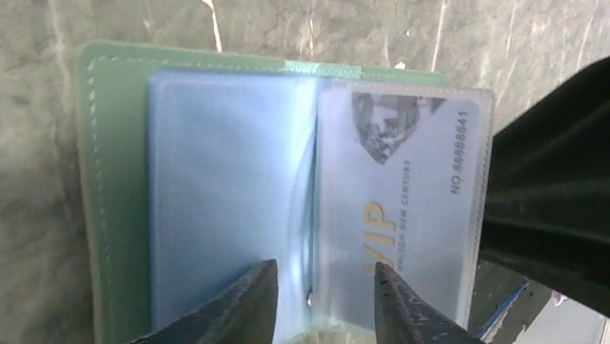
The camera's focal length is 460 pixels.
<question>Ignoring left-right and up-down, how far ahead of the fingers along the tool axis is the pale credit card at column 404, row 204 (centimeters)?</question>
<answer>0.9 centimeters</answer>
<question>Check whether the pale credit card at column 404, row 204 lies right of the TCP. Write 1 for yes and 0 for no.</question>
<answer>1</answer>
